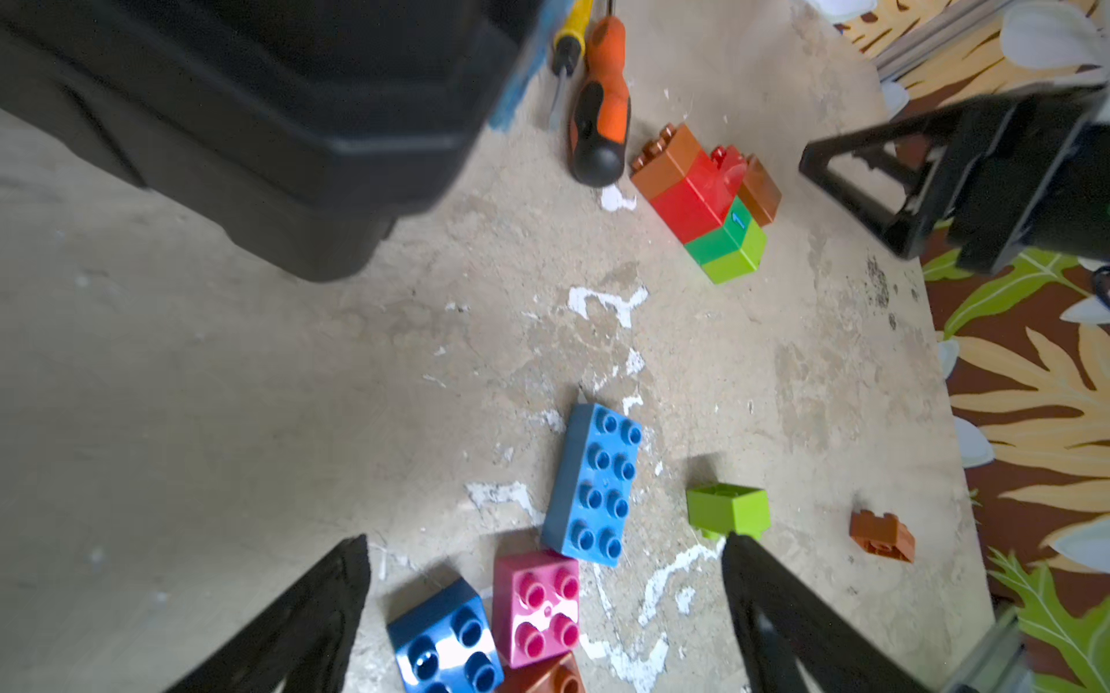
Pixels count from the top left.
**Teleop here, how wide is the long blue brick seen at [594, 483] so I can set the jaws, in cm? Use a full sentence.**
Side to side, the width of the long blue brick seen at [594, 483] is about 3.7 centimeters.

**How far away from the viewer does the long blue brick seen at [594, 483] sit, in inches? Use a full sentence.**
Along the camera's viewing axis, the long blue brick seen at [594, 483] is 7.0 inches out.

